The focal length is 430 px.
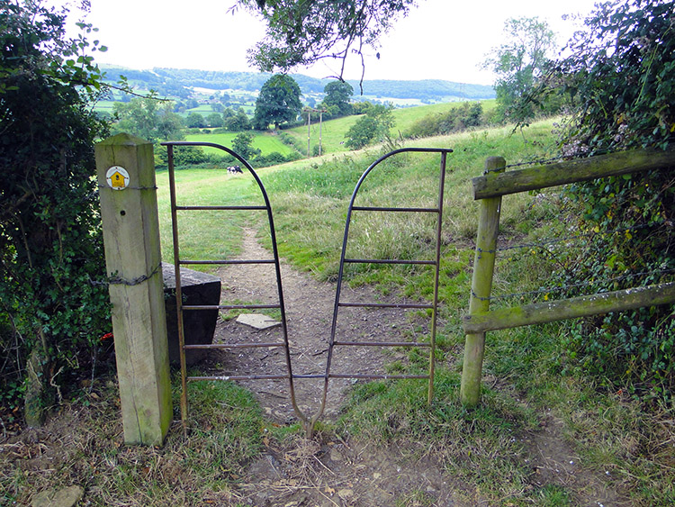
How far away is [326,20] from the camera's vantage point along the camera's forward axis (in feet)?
19.4

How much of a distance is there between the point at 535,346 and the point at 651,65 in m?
2.21

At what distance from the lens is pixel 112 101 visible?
123 inches

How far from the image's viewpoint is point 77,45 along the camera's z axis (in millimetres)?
2553

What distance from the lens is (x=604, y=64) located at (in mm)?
3010

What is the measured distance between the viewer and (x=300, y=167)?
64.9ft

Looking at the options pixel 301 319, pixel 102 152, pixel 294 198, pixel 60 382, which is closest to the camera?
pixel 102 152

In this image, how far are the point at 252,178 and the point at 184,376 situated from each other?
18.5 metres

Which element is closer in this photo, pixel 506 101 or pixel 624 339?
pixel 624 339

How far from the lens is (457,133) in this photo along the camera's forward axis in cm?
1856

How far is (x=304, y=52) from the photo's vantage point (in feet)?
20.9

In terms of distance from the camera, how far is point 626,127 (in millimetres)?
2895

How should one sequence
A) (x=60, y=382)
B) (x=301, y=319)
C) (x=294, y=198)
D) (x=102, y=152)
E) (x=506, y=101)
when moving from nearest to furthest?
(x=102, y=152) < (x=60, y=382) < (x=301, y=319) < (x=294, y=198) < (x=506, y=101)

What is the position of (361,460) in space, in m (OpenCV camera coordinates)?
(0.15, 1.33, 2.78)

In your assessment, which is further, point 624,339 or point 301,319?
point 301,319

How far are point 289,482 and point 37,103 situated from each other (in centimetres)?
270

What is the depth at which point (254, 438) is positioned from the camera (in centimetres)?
288

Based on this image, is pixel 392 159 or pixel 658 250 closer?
pixel 658 250

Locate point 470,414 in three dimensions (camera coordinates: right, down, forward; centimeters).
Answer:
(91, 110, 297)

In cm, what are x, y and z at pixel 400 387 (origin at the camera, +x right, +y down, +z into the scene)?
(49, 103, 334)

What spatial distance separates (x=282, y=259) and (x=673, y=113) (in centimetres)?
561

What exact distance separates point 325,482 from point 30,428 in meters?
1.91

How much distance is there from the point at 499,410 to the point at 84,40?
3.56 m
